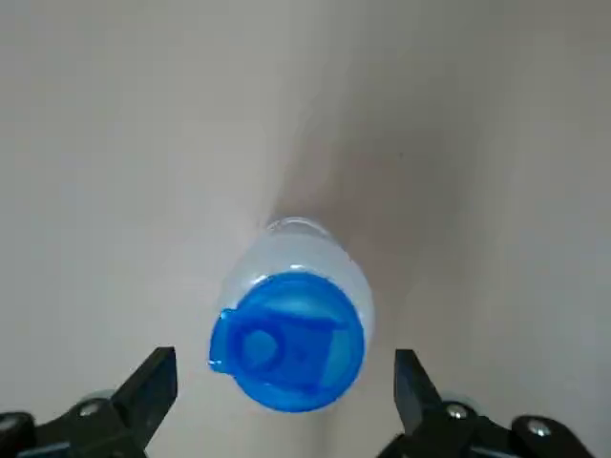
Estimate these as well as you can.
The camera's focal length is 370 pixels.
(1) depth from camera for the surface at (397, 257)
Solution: around 15.6 inches
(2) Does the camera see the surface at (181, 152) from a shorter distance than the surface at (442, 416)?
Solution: no
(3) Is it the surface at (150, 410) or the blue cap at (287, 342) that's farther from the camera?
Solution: the blue cap at (287, 342)
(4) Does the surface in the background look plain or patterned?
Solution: Plain, with soft shadows
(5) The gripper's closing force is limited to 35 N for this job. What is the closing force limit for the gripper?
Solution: 35 N
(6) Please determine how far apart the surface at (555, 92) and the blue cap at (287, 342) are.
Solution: around 15.8 inches
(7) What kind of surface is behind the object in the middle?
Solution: It is a smooth, pale greyish-white surface.
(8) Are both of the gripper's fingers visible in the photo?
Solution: Yes, both fingers can be seen near the bottom corners.
